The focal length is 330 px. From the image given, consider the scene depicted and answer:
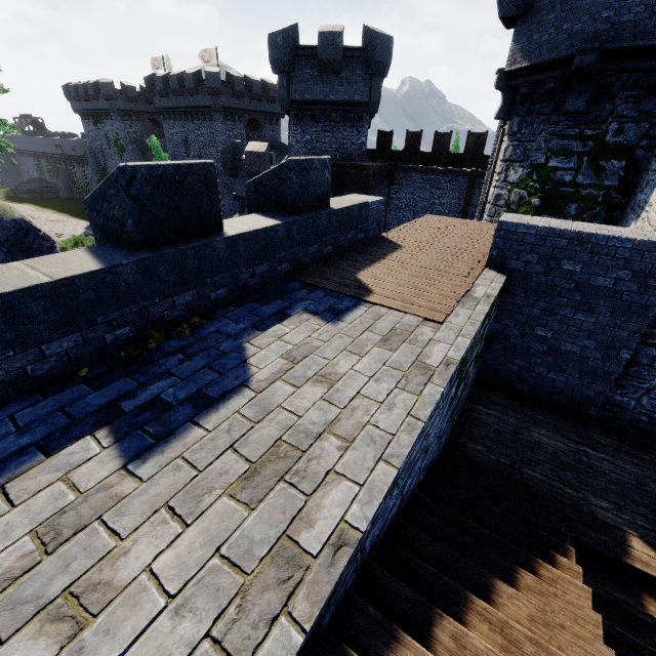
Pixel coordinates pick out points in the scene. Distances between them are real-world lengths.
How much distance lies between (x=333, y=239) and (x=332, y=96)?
55.9 feet

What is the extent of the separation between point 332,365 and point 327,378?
25 cm

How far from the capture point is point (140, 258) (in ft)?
12.8

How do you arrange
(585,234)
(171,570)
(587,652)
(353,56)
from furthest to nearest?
(353,56) > (585,234) > (587,652) > (171,570)

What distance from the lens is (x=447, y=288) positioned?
6.03 meters

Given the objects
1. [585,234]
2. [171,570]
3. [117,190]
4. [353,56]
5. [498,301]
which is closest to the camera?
[171,570]

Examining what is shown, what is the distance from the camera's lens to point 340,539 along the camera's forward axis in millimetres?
2242

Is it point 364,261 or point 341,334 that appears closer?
point 341,334

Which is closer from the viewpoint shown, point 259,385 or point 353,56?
point 259,385

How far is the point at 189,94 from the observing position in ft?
110

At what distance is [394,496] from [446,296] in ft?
12.3

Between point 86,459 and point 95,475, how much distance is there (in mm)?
219

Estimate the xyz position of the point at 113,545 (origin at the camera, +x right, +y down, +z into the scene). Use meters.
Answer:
(-1.41, 1.43, 2.15)

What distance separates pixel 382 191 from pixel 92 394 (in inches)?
908

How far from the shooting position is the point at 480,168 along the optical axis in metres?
20.1

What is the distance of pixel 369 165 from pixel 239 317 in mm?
17413

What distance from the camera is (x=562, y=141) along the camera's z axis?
9.57 metres

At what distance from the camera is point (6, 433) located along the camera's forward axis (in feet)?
9.55

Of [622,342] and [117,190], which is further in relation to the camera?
[622,342]

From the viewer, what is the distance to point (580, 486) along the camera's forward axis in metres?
5.80

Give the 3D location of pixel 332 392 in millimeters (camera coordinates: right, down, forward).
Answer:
(49, 686, 3512)

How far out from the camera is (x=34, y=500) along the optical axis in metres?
2.39

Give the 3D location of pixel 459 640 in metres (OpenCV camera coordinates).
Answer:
(0.90, 2.13, 2.24)
